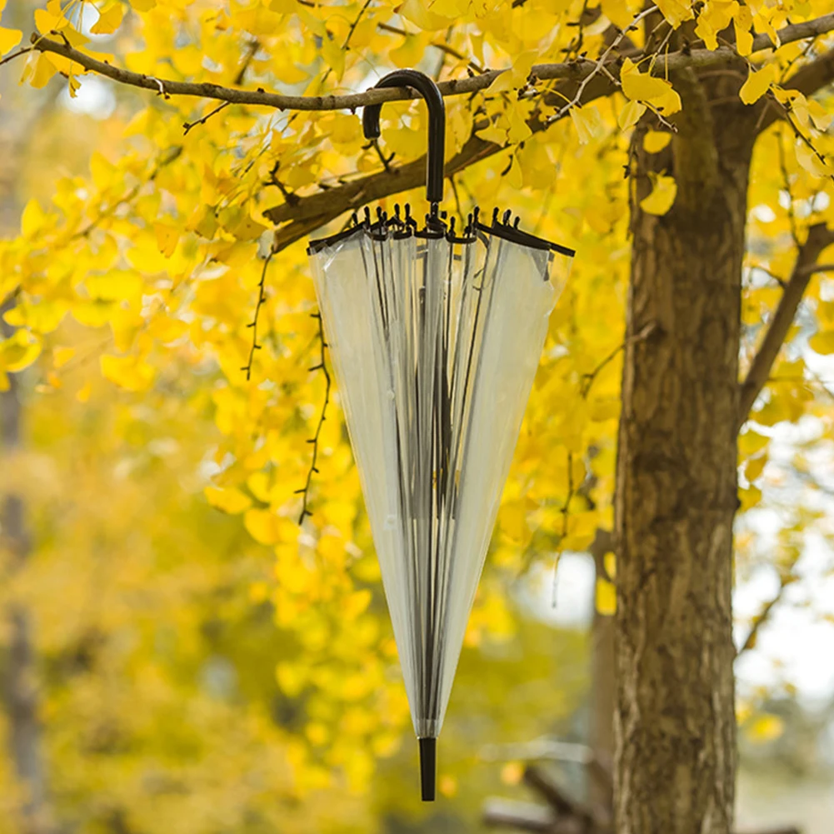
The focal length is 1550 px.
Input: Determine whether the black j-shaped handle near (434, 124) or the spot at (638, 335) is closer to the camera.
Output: the black j-shaped handle near (434, 124)
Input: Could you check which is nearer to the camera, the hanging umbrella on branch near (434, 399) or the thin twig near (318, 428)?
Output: the hanging umbrella on branch
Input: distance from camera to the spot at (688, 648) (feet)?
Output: around 7.0 feet
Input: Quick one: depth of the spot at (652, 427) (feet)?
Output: around 7.1 feet
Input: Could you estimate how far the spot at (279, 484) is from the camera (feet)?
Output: around 7.2 feet
